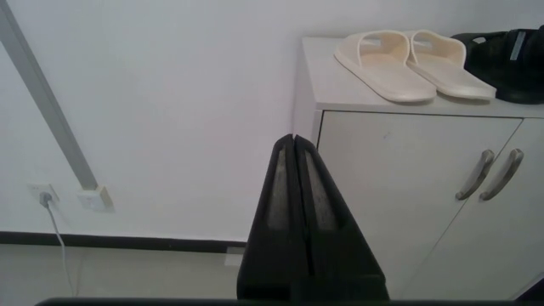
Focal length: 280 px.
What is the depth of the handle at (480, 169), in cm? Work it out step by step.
Real span ≈ 7.0 cm
Edge pixels: (462, 199), (492, 151)
Apparent span = sqrt((492 - 462)^2 + (199 - 151)^2) = 57 px
Depth = focal length * real span / apparent span = 280 * 7.0 / 57 = 34.4 cm
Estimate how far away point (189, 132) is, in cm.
56.5
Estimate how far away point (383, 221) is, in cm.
38.4
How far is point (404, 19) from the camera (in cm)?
45.4
